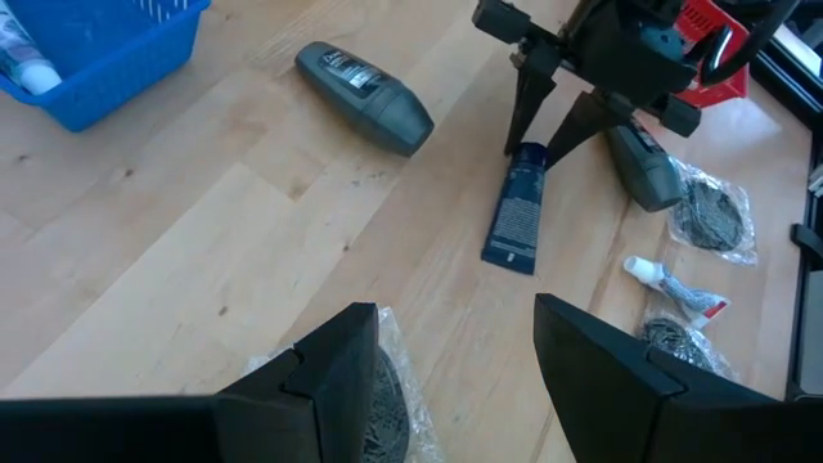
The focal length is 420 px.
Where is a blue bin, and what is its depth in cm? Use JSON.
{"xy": [118, 59], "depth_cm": 21.6}
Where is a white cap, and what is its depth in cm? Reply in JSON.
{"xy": [647, 270], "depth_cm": 35.6}
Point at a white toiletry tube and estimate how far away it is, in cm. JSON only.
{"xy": [27, 68], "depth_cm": 22.6}
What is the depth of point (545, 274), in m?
0.340
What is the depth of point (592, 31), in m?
0.264
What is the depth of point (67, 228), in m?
0.231
